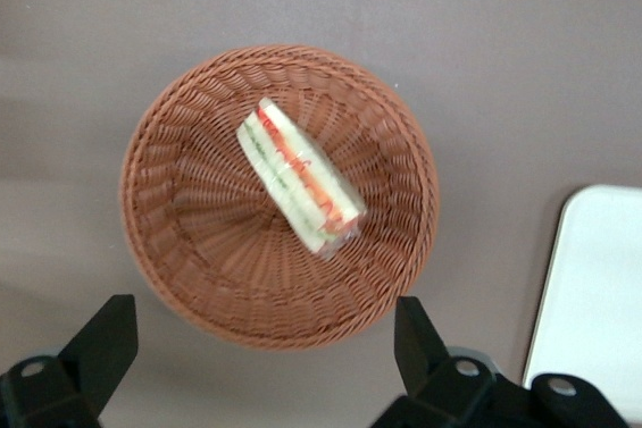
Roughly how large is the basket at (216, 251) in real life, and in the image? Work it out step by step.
Physical span ≈ 28.9 cm
Edge pixels: (122, 197), (438, 197)
Apparent span = 438 - 122 = 316 px
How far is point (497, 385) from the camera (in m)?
0.10
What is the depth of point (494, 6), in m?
0.42
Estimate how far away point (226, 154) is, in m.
0.44
